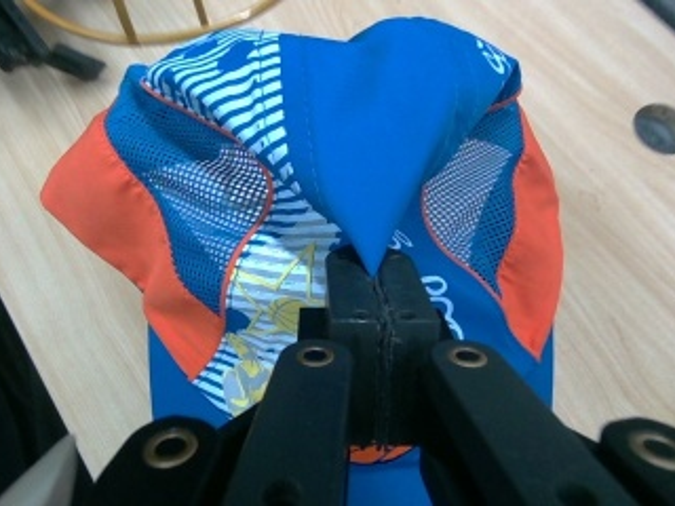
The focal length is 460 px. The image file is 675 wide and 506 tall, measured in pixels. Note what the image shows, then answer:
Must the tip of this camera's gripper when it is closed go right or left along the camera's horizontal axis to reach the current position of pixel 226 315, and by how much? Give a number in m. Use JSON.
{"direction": "left", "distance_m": 0.038}

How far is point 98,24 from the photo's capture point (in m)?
0.405

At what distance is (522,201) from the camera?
0.156 meters

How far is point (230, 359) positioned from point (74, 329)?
24.2 centimetres

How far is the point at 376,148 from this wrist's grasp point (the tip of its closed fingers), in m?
0.034

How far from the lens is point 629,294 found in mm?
347

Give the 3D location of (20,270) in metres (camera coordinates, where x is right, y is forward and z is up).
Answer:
(-0.235, 0.332, -0.013)

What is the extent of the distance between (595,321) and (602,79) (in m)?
0.218

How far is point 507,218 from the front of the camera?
153mm

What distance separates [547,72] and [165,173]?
1.254 ft

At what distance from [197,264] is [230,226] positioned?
0.016 m

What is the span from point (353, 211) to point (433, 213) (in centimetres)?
3.9

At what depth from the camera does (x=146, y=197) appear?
141 mm

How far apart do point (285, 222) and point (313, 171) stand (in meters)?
0.019

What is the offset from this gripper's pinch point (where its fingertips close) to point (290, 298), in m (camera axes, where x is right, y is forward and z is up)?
(-0.019, 0.013, -0.006)

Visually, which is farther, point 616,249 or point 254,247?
point 616,249

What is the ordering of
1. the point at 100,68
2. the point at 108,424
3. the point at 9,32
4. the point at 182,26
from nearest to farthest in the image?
the point at 108,424
the point at 9,32
the point at 100,68
the point at 182,26

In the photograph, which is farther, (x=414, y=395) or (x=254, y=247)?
(x=254, y=247)

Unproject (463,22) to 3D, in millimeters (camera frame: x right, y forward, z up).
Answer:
(114, 419, 211)

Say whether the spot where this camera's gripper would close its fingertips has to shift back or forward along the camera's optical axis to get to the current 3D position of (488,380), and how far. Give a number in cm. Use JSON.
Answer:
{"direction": "back", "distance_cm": 4.5}

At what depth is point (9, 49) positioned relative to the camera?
327 mm

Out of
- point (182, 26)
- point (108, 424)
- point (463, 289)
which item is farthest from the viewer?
point (182, 26)

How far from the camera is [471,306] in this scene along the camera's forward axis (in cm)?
13.8

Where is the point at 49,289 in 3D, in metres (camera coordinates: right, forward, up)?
(-0.211, 0.328, -0.027)

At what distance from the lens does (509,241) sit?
0.153 meters

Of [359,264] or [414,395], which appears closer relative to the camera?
[414,395]

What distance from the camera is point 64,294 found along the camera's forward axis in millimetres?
328
